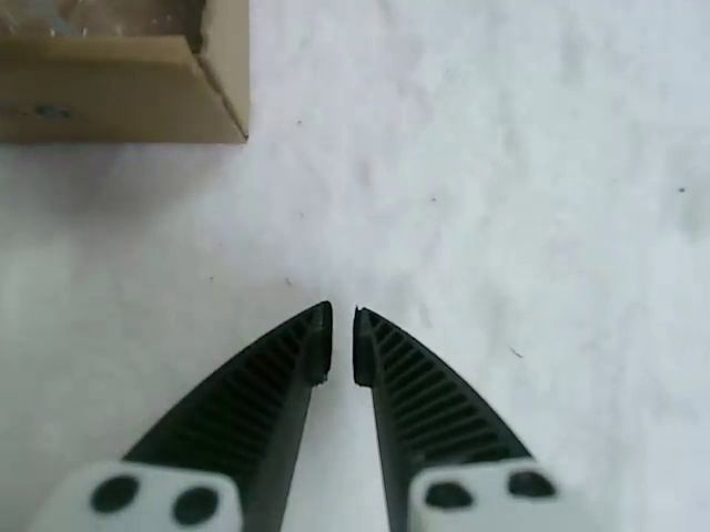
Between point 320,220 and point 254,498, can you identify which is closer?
point 254,498

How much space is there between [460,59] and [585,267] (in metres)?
0.073

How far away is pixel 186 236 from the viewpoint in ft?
0.472

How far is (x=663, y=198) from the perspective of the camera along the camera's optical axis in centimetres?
15.2

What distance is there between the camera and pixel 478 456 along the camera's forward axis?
88mm

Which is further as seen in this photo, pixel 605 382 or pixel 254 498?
pixel 605 382

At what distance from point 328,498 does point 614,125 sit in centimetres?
13.9

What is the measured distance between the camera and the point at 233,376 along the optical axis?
10.5cm

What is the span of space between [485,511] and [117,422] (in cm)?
10.9

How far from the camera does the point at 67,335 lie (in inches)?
5.50

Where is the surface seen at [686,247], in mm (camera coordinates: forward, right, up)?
(152, 97, 6)

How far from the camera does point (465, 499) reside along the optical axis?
77mm

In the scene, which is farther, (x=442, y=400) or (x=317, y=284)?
(x=317, y=284)

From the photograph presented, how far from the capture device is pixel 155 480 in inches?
3.01

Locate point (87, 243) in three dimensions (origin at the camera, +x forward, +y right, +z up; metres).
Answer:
(0.141, -0.078, 0.006)

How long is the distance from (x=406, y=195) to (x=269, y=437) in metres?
0.082

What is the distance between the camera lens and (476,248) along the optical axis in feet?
0.485

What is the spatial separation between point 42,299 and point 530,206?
14.2 cm

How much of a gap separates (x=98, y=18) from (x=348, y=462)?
0.145 meters

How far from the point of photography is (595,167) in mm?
151

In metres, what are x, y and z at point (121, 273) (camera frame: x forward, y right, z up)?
(0.141, -0.069, -0.002)
